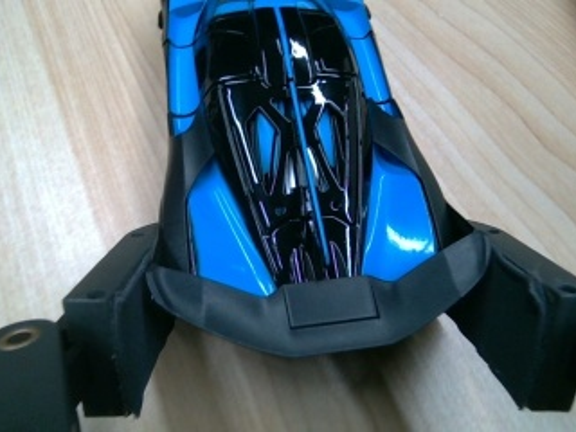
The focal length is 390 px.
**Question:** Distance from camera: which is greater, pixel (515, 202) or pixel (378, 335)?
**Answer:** pixel (515, 202)

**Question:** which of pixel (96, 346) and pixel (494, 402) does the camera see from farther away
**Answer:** pixel (494, 402)

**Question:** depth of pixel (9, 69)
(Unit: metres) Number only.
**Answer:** 0.13

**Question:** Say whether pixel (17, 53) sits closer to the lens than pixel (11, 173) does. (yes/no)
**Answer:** No

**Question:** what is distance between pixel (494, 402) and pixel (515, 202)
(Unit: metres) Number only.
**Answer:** 0.06

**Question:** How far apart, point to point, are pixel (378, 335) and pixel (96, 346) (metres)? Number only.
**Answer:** 0.05

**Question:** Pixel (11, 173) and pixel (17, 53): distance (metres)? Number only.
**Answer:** 0.05

